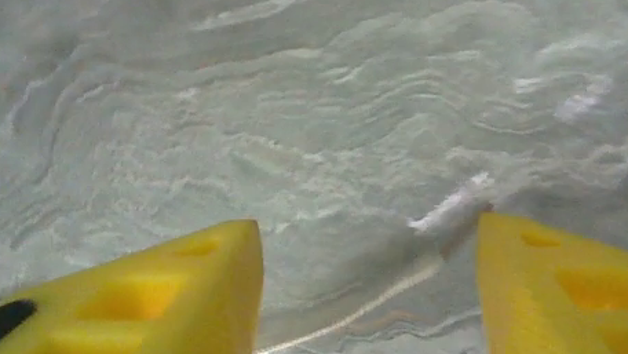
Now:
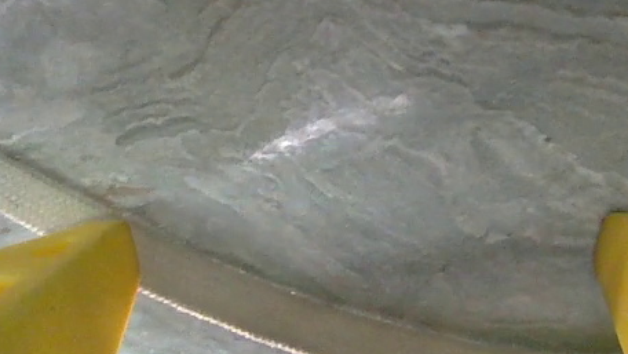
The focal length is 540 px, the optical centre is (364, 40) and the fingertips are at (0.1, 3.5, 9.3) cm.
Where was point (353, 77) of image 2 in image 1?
[145, 143]
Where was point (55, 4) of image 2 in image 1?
out of view
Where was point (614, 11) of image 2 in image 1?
[270, 50]
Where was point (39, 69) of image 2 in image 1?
out of view
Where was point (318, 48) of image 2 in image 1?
[118, 131]
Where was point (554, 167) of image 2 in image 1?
[289, 160]
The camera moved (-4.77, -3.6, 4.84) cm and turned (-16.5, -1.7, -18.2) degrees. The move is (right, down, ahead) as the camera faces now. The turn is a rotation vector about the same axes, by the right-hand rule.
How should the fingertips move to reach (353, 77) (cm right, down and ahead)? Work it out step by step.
In image 1: (145, 143)
Lens distortion: small
Corrected for the turn = (145, 143) rotated by (16.5, 1.7, 18.2) degrees = (166, -82)
Parallax in x = 166 − 353 = -187 px
Pixels from centre = 166 − 364 = -198 px
Depth = (focal length × move right − pixels from centre × move ahead) / parallax = (540 × (-4.77) − (-198) × 4.84) / (-187) = (-2575.8 − (-958.32)) / (-187) = -1617.48 / (-187) = 8.6 cm
Right of the camera = (x − centre x) × depth / focal length = (353 − 364) × 8.6 / 540 = -0.2 cm
Down from the camera = (y − centre y) × depth / focal length = (77 − 40) × 8.6 / 540 = 0.6 cm
Offset = (right, down, depth) − fingertips = (-0.2, 0.6, 8.6) − (0.1, 3.5, 9.3) = (-0.3, -2.9, -0.7) cm
If I closed now, would that point be between the fingertips? no
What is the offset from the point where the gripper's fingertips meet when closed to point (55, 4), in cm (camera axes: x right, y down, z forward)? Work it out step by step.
In image 1: out of view, so can't triangulate
Depth by eye ≈ 8.6 cm
Right of the camera = (x − centre x) × depth / focal length = (55 − 364) × 8.6 / 540 = -4.9 cm
Down from the camera = (y − centre y) × depth / focal length = (4 − 40) × 8.6 / 540 = -0.6 cm
Offset = (right, down, depth) − fingertips = (-4.9, -0.6, 8.6) − (0.1, 3.5, 9.3) = (-5.0, -4.1, -0.7) cm
If I closed now, would that point be between the fingertips? no
